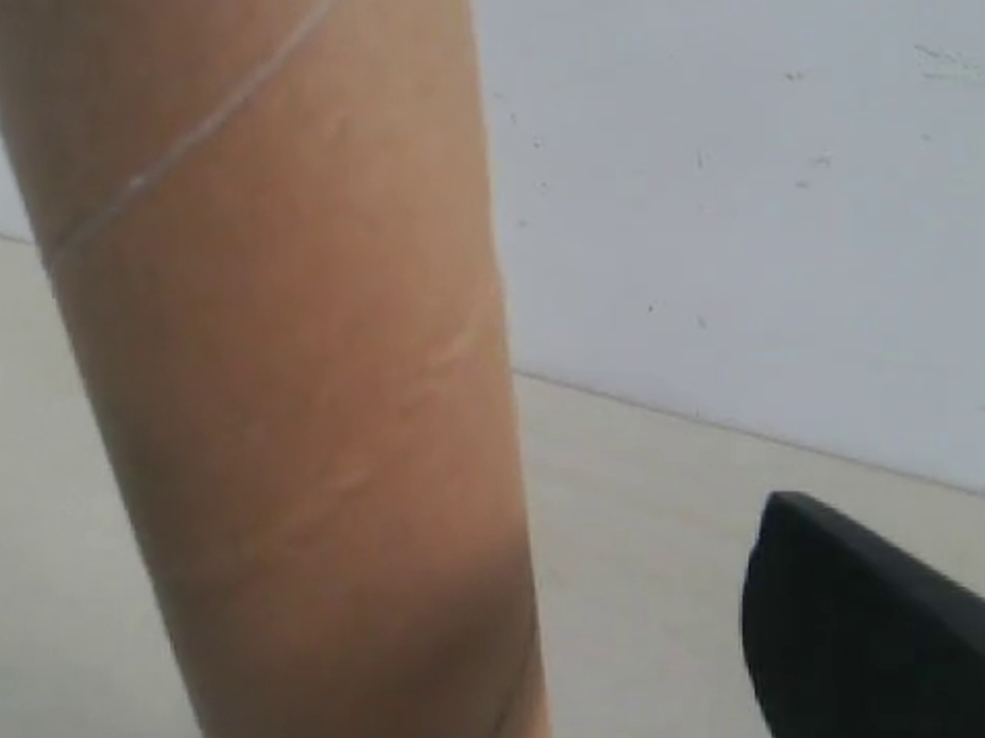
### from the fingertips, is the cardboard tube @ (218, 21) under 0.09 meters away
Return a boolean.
true

